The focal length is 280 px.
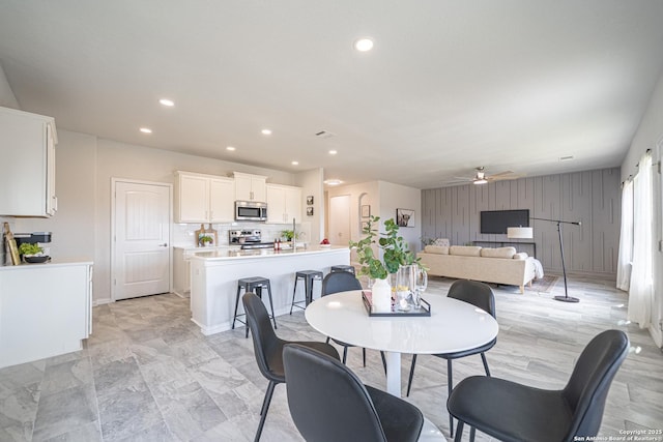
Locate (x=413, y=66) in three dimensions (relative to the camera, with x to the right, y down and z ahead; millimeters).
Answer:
(731, -1370, 2494)

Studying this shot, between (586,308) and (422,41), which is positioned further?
(586,308)

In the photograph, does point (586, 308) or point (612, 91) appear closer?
point (612, 91)

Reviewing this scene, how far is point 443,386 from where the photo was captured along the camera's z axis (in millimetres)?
2244

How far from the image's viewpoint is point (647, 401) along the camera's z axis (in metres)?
2.04

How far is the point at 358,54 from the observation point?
7.59ft

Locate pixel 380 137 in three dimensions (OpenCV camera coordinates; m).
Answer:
(0.78, -1.32, 4.43)

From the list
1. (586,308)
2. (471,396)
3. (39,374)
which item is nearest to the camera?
(471,396)

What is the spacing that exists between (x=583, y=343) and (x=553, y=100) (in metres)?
2.69

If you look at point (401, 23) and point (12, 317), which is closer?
point (401, 23)

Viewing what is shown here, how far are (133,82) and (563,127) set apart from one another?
17.7 feet

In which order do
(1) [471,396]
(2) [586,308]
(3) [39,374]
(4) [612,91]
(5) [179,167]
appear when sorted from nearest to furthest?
(1) [471,396] → (3) [39,374] → (4) [612,91] → (2) [586,308] → (5) [179,167]

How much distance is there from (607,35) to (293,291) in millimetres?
4153

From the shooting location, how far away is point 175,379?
2.34 metres

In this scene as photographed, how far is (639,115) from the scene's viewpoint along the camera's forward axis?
3588 mm

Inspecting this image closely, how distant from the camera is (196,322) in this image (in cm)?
362

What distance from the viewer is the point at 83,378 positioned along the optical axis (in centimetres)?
235

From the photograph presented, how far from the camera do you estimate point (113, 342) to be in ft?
10.0

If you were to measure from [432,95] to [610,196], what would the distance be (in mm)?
7095

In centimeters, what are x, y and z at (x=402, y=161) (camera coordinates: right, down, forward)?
(154, -128, 610)

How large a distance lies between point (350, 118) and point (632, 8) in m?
2.51

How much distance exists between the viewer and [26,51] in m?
2.29

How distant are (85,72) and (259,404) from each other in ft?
10.7
